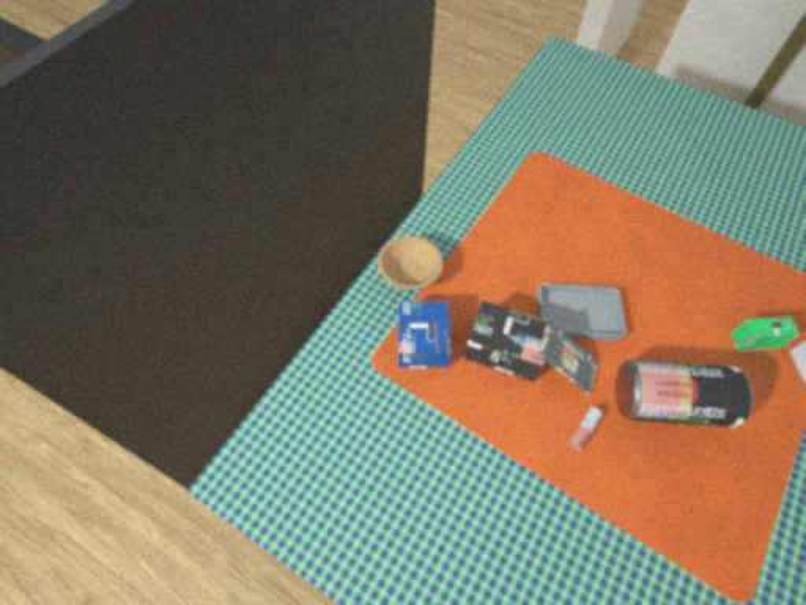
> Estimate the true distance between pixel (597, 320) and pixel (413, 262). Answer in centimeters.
24.2 cm.
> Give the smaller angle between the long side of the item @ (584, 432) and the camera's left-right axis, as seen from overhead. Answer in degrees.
51°.
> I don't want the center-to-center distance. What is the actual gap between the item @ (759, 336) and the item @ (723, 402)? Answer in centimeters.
5.7 cm.
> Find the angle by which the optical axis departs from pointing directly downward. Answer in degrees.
31°.
